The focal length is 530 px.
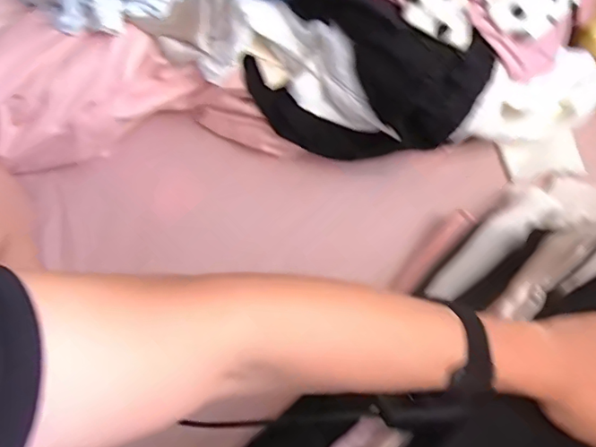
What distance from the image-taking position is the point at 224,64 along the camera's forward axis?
2.101 ft

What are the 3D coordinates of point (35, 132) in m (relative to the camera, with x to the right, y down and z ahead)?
(-0.321, -0.112, 0.630)

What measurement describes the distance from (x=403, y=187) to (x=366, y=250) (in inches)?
3.78

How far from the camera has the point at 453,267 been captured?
59.9 centimetres

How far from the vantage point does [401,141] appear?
2.054 ft

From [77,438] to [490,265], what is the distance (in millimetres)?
469

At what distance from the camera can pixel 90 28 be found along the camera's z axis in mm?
631

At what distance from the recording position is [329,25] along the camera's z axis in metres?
0.605

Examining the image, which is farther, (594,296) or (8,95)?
(8,95)

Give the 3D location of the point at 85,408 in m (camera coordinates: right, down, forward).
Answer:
(-0.093, 0.080, 0.229)

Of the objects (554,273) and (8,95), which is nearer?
(554,273)

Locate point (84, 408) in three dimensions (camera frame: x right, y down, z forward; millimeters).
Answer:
(-93, 80, 229)

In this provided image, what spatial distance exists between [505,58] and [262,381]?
0.488m

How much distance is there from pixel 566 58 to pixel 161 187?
0.562 m

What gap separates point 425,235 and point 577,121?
24.7cm

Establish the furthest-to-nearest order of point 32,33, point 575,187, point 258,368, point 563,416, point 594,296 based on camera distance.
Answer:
point 575,187 → point 32,33 → point 594,296 → point 563,416 → point 258,368

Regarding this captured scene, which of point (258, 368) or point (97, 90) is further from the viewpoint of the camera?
point (97, 90)

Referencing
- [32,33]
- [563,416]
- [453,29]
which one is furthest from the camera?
[32,33]

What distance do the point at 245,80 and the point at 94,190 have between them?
0.830 feet

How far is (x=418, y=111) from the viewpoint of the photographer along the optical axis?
0.578 meters

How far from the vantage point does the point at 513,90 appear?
62.9cm

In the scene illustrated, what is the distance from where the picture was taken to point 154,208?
70.5 cm

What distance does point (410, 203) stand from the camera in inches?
26.97
